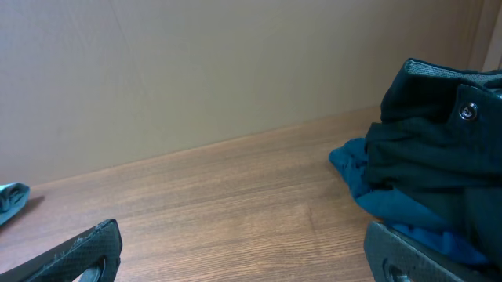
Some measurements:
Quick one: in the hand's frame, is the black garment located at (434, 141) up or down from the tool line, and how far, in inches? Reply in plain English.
You'd move 0.8 inches down.
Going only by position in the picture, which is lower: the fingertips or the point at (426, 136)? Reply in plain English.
The fingertips are lower in the picture.
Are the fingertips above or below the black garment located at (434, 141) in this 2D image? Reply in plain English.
The fingertips appear below the black garment located at (434, 141) in the 2D image.
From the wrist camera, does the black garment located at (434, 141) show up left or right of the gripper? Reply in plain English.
right
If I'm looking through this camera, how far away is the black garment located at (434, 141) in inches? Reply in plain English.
8.6 inches from the camera.
